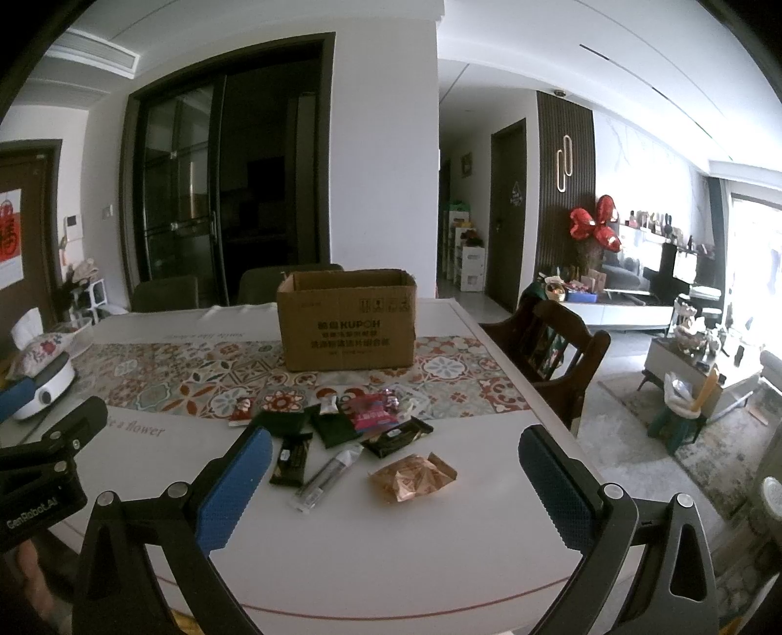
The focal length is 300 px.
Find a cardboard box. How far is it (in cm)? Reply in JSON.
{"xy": [347, 323], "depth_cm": 49.1}
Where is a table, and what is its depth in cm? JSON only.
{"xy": [391, 562], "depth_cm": 21.3}
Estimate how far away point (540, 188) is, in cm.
222.0
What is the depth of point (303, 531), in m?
0.237
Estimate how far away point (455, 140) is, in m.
3.817
